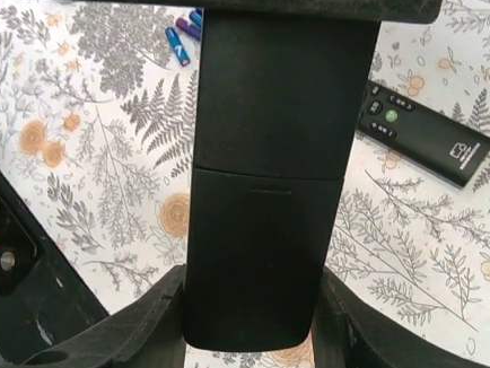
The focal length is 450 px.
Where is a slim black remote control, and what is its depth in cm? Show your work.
Position in the image: (427, 137)
Endpoints: (410, 157), (432, 110)
Size in the image = sqrt((432 - 410)^2 + (157 - 110)^2) = 52 px
True size ≈ 3.8 cm
Depth = focal length * true size / size in the image = 450 * 3.8 / 52 = 32.9 cm
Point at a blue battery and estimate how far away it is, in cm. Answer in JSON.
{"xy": [173, 37], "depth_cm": 43.0}
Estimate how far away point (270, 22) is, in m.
0.090
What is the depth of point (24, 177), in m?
0.483
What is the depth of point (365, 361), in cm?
7.7
